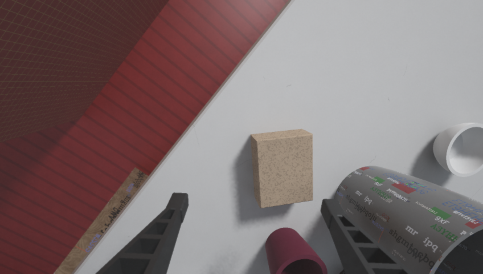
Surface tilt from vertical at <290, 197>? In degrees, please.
90°
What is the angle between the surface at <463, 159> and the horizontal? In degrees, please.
62°
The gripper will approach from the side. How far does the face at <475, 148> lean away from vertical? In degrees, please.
22°
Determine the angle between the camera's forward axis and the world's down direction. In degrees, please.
16°
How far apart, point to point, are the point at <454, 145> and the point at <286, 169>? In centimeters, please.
18.3 cm
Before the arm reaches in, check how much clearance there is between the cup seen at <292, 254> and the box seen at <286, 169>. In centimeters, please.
3.4 cm
